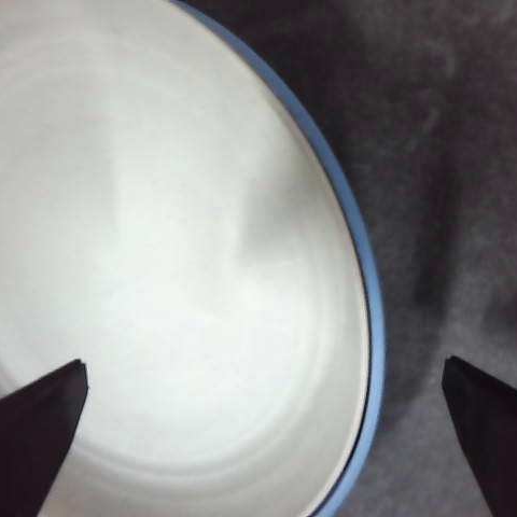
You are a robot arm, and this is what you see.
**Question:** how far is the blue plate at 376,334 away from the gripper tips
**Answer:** Roughly 29 mm.

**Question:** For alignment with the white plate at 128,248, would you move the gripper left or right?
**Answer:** Left, that's it.

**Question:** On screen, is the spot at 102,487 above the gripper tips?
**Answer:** No.

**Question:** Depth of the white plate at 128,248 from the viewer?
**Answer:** 183 mm or so.

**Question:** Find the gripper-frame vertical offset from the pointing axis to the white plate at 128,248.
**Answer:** Should be 9 mm up.

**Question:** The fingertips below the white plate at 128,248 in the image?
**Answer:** Yes.

